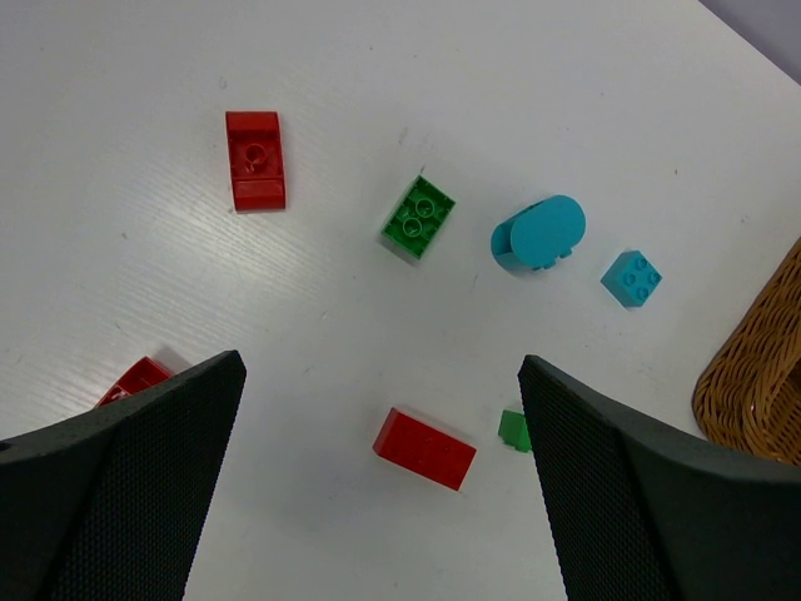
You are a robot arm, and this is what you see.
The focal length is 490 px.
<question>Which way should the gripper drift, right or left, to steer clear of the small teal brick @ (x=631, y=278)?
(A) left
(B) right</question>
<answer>A</answer>
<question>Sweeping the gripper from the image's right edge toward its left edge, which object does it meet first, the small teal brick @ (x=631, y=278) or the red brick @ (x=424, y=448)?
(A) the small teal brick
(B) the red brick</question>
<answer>A</answer>
